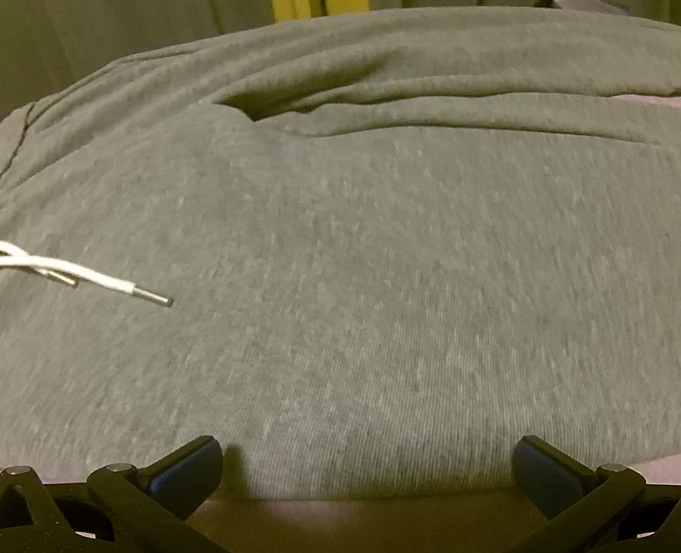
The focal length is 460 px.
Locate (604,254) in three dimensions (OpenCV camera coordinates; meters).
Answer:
(0.124, -0.013, 0.195)

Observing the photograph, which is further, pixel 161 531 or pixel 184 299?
pixel 184 299

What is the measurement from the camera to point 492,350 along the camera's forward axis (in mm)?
170

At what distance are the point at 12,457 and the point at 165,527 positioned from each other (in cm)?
14.7

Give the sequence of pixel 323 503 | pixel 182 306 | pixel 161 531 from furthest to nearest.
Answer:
pixel 182 306, pixel 323 503, pixel 161 531

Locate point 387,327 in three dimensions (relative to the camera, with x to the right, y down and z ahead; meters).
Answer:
(0.018, 0.020, 0.181)

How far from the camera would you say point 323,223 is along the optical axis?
8.63 inches

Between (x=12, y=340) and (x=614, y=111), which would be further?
(x=614, y=111)

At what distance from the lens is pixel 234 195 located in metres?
0.23

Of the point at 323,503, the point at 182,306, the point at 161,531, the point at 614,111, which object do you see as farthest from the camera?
the point at 614,111

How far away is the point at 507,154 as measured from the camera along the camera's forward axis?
0.794 ft

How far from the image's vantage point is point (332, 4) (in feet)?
3.32

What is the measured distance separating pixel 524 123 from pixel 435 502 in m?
0.22

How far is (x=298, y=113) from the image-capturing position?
283 millimetres

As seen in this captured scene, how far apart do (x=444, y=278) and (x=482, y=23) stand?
30.4 centimetres

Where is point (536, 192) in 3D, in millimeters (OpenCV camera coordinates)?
(99, -45, 222)

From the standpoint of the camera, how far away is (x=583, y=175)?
0.747 ft

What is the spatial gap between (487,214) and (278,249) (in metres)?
0.10

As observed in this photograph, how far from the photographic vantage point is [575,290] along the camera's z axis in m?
0.18

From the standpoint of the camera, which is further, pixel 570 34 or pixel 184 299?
pixel 570 34

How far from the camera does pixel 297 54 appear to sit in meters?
0.33

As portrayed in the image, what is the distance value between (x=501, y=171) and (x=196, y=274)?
162 millimetres
